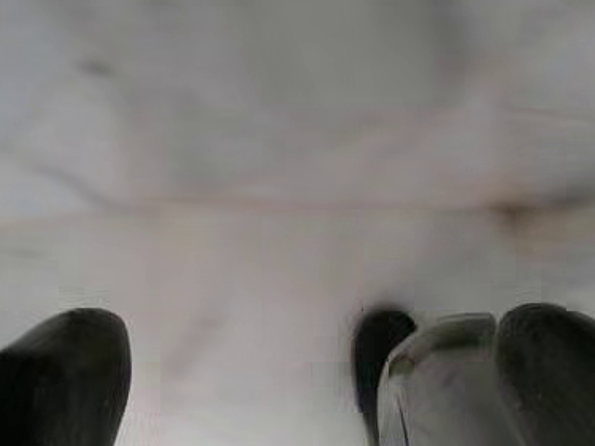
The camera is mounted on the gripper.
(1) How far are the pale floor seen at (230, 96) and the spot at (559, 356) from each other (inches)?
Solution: 27.1 in.
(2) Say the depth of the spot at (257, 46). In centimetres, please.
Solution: 75.0 cm.
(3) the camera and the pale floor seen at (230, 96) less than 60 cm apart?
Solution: No.
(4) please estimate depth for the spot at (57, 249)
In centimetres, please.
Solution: 73.3 cm.
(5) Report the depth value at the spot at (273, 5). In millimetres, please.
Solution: 756 mm.
